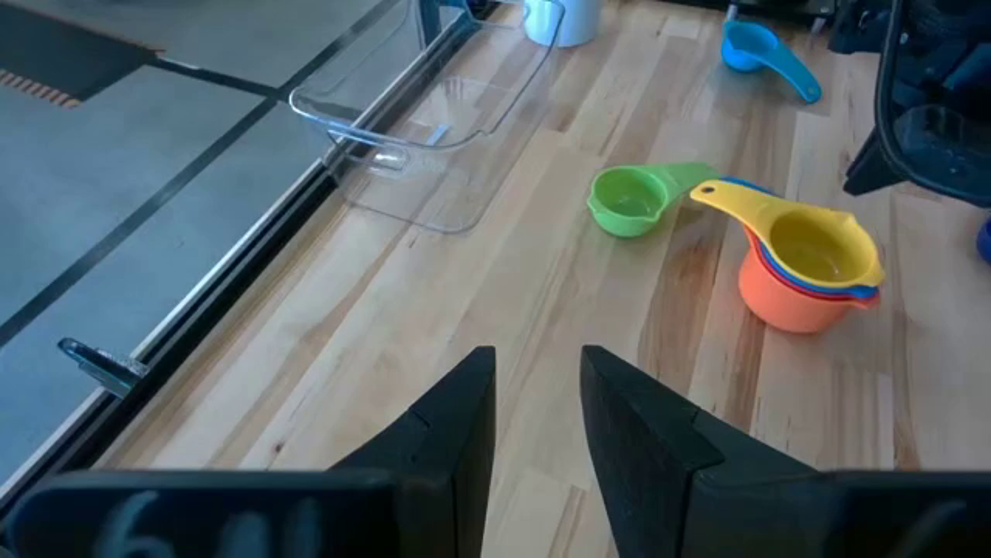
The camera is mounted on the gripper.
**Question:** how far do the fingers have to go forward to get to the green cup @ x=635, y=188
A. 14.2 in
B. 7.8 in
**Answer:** A. 14.2 in

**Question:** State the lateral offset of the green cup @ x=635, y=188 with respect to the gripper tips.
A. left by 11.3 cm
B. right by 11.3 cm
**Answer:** B. right by 11.3 cm

